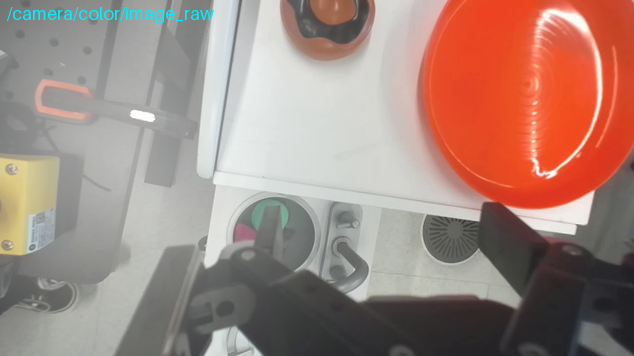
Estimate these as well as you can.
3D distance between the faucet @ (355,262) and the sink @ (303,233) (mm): 139
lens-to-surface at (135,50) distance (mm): 321
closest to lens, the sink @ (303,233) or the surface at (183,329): surface at (183,329)
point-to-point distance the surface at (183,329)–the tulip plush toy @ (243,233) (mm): 572
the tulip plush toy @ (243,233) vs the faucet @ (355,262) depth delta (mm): 88
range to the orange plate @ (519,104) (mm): 278
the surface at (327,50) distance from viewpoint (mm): 224
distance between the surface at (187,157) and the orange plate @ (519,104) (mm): 907
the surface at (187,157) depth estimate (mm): 1022
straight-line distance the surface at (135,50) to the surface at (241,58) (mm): 140
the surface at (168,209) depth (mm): 1027
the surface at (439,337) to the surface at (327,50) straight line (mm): 183
